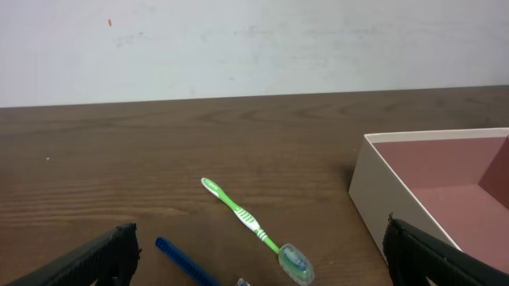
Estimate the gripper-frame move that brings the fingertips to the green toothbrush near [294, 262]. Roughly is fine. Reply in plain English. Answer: Go 4 cm to the right, 13 cm down and 9 cm forward.
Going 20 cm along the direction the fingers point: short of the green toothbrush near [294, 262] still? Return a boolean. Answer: false
